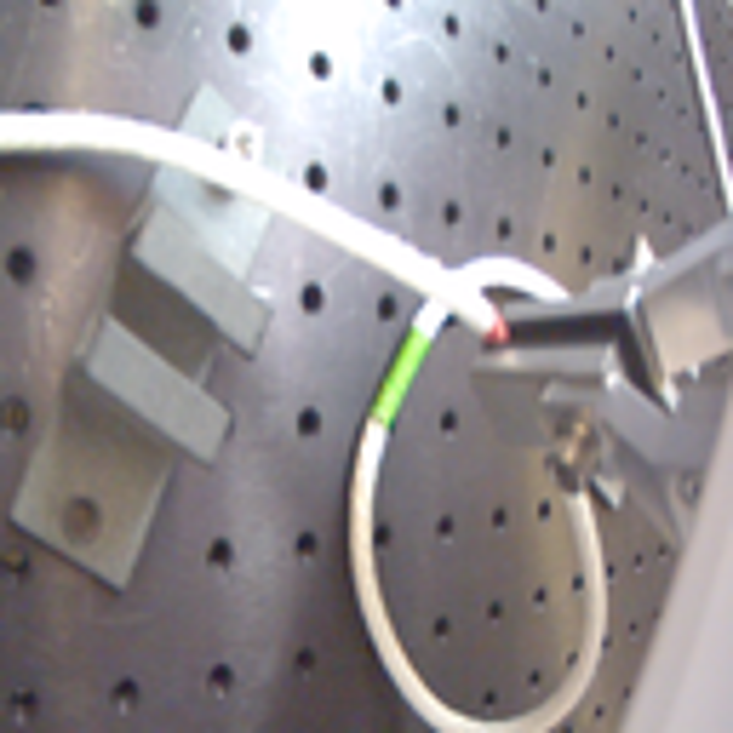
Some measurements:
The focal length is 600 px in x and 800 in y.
the point at x=443, y=105 camera distance: 7.2 inches
the point at x=111, y=409 → the point at x=443, y=105 length: 4.8 inches
the point at x=134, y=604 distance to camera: 5.0 inches
measured depth of the point at x=472, y=54: 7.5 inches
